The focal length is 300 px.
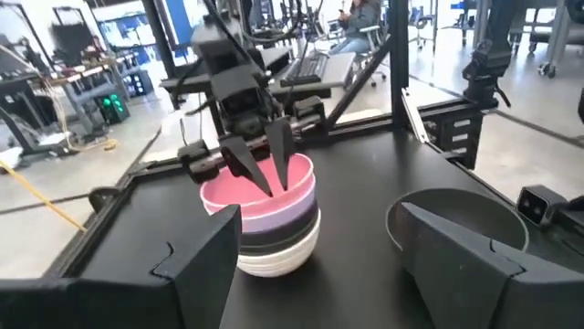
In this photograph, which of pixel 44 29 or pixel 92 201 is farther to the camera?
pixel 44 29

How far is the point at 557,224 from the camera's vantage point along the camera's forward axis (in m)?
0.39

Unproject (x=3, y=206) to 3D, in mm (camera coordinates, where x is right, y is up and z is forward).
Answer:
(-2737, -372, 2753)

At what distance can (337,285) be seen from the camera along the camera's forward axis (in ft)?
1.27

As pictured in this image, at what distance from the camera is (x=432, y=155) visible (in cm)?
63.3

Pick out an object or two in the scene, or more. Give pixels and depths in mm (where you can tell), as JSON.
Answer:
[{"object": "lavender bowl", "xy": [287, 217], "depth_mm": 339}, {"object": "person", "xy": [359, 18]}, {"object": "pink bowl", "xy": [239, 190], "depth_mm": 420}]

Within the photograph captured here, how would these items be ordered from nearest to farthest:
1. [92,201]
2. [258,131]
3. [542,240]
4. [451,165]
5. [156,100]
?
[258,131] → [542,240] → [451,165] → [92,201] → [156,100]

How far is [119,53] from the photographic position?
16.381 feet

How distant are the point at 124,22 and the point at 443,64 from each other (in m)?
5.04

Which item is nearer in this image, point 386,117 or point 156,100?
point 386,117

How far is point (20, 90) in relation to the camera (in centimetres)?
359.2

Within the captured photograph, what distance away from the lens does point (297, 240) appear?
0.36 m

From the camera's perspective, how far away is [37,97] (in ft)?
12.39

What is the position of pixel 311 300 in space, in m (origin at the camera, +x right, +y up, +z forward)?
(0.022, -0.169, 0.375)

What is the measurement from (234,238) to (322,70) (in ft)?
3.92

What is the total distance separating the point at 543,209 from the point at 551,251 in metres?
0.06

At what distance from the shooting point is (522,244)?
30.3cm

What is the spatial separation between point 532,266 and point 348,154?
2.123 feet
